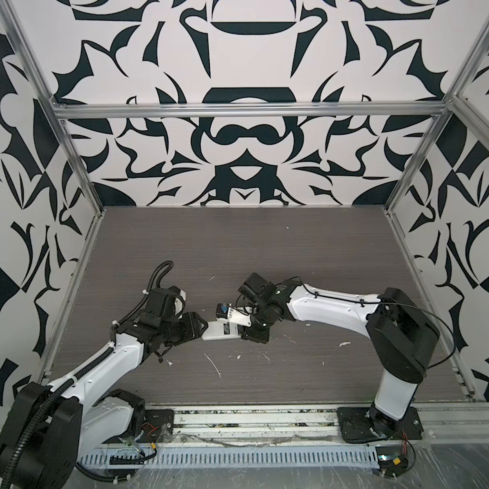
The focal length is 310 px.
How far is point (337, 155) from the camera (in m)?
1.103
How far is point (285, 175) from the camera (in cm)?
116.8
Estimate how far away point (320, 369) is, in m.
0.849
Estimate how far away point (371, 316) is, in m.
0.498
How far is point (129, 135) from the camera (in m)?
1.021
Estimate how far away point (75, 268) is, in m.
1.112
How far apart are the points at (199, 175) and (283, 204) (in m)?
0.368
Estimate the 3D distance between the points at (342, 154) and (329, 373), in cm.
72.6
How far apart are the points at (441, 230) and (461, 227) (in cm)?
8.7
